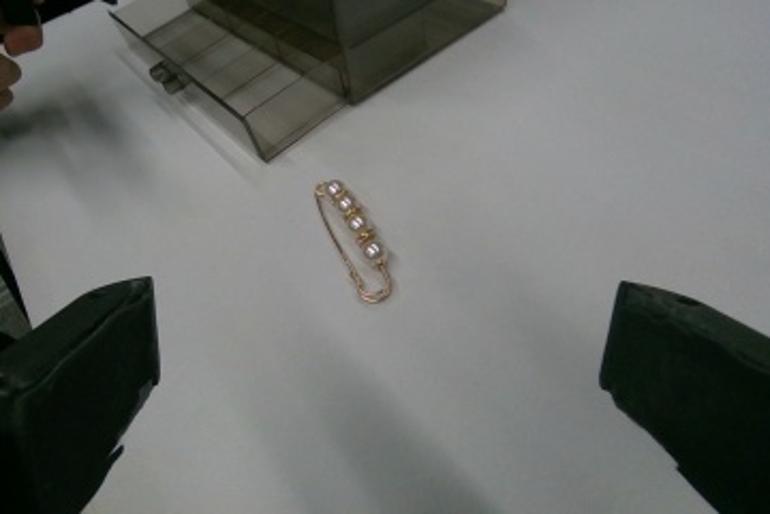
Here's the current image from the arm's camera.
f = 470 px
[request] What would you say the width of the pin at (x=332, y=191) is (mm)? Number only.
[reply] 19
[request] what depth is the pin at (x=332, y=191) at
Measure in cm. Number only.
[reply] 22.8
